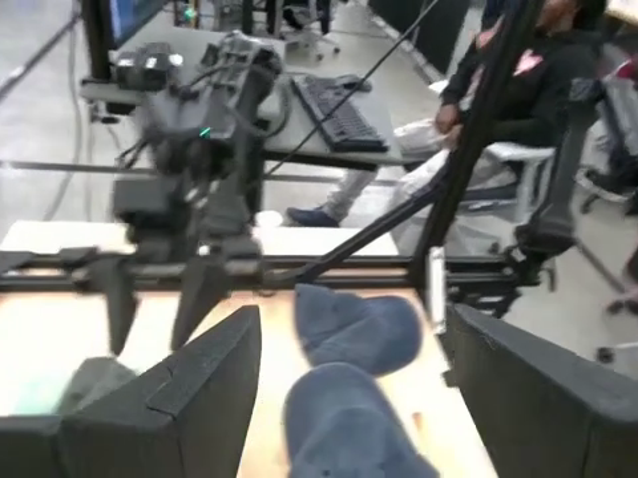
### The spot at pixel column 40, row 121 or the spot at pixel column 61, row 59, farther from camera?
the spot at pixel column 61, row 59

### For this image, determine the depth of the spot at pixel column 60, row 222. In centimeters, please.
82.1 cm

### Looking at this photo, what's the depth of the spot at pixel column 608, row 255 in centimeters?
275.4 cm

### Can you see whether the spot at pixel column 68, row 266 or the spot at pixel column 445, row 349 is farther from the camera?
the spot at pixel column 445, row 349

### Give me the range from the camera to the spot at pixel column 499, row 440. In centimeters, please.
8.3 cm

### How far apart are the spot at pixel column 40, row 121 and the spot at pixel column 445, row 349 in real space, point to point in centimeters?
313.8 cm

